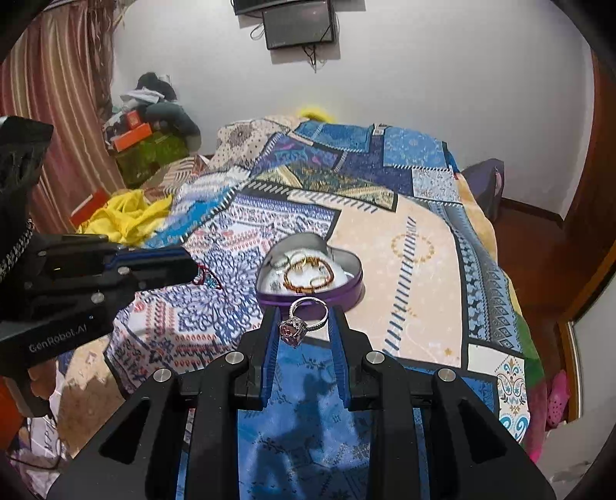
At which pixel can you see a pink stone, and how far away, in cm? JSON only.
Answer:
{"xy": [298, 325], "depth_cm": 12.1}

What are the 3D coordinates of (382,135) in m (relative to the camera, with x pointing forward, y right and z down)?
(0.668, 0.267, -0.385)

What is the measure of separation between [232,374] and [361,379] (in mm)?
44

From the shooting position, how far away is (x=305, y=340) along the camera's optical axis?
0.637 feet

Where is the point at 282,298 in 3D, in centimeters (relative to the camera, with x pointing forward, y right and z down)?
(19.7, -1.5, 3.7)

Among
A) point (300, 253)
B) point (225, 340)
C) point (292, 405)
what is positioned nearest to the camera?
point (292, 405)

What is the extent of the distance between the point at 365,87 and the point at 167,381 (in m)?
1.478

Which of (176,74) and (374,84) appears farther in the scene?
(176,74)

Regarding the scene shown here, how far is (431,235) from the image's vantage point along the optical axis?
0.271 meters

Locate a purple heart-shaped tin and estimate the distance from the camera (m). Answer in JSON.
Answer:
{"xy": [349, 294], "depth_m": 0.203}

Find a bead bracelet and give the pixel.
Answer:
(308, 269)

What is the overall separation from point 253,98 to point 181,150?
0.711 m

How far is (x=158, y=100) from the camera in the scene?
4.025 ft

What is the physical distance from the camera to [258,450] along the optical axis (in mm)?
124

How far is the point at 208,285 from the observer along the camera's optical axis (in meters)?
0.256

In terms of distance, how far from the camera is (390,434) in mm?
45

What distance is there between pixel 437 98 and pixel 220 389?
152.2 centimetres

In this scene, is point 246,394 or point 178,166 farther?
point 178,166

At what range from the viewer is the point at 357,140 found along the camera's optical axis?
70.8 cm

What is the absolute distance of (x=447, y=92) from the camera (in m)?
0.913

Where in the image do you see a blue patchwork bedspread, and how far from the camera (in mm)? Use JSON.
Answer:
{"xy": [424, 239], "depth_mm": 269}
